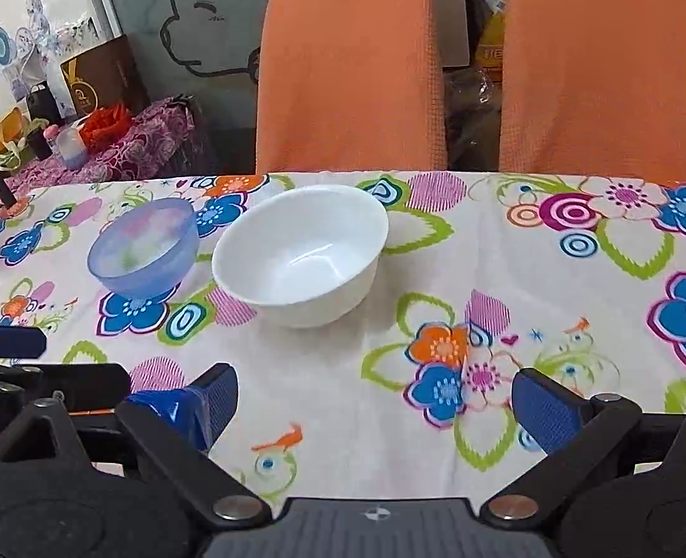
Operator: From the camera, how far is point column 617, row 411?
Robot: about 8.1 centimeters
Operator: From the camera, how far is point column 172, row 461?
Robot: about 6.9 centimeters
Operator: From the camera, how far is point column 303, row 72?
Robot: about 80.2 centimeters
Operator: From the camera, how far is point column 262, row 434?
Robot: about 25.1 centimeters
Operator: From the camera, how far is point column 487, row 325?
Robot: about 27.1 centimeters
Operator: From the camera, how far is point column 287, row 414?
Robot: about 25.7 centimeters
